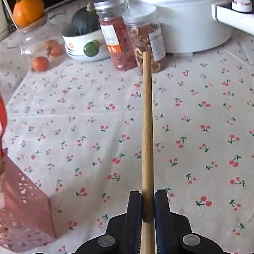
Q: How far does the camera sit from the basket at 9,211? Reply in plain English.
A: Close to 6.8 inches.
Q: depth from camera for the cherry-print tablecloth at 220,117
Reply in plain English.
A: Approximately 11.6 inches.
Q: Of the spot at 84,66 and the spot at 48,149, which one is farther from the camera? Reply in plain English.
A: It would be the spot at 84,66.
Q: Estimate depth: the spot at 146,25. Reply in plain English.
A: 13.2 inches or so.
Q: From this vantage point, how far off is the spot at 22,193? Reply in plain English.
A: 8.4 inches.
Q: What distance is the spot at 211,14 from the camera at? Reply in plain English.
A: Estimated at 13.3 inches.
Q: distance camera the spot at 234,5
Reply in plain English.
A: It's roughly 11.4 inches from the lens.
